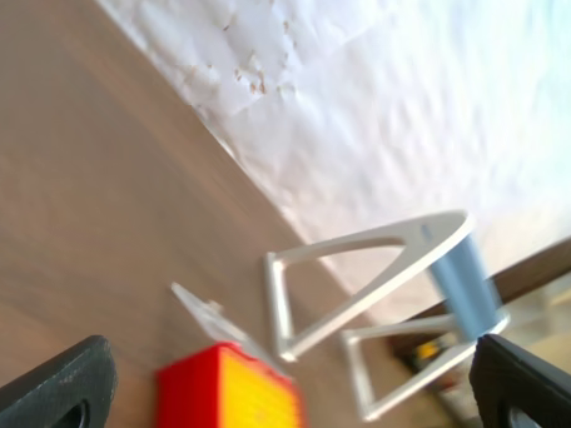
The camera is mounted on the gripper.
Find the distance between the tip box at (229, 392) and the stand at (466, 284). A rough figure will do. That's roughly 39 cm.
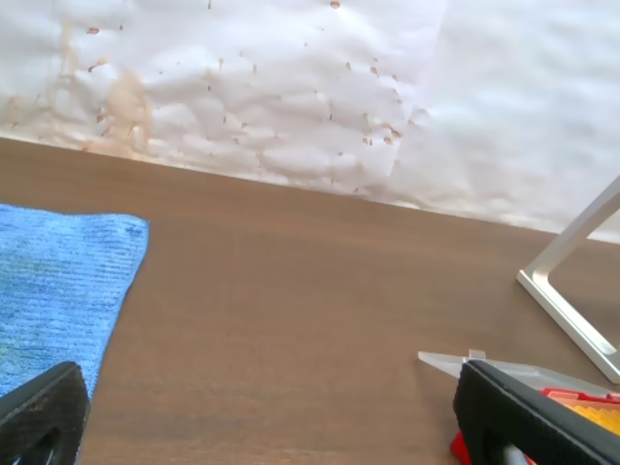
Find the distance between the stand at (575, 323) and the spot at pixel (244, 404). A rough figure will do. That's roughly 38 cm.
